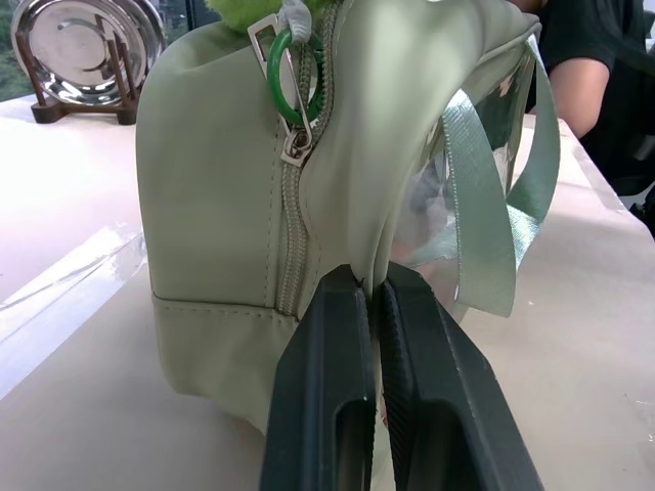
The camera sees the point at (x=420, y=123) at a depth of 8.7 centimeters.
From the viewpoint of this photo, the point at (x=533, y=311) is 24.5 centimeters away.
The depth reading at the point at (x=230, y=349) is 13.8 centimeters.
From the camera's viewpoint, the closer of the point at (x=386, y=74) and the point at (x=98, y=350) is the point at (x=386, y=74).
